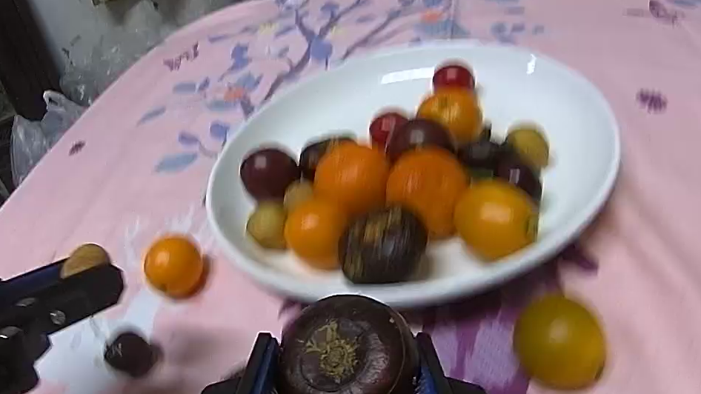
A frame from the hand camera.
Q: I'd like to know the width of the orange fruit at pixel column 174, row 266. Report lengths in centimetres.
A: 4.2 cm
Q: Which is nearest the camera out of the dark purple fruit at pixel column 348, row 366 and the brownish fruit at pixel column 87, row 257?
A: the dark purple fruit
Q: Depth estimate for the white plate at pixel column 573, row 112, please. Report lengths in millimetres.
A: 263 mm
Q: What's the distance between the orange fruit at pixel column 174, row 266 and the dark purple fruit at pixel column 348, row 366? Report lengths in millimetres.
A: 183 mm
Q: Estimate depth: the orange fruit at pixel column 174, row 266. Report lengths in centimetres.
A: 25.7 cm
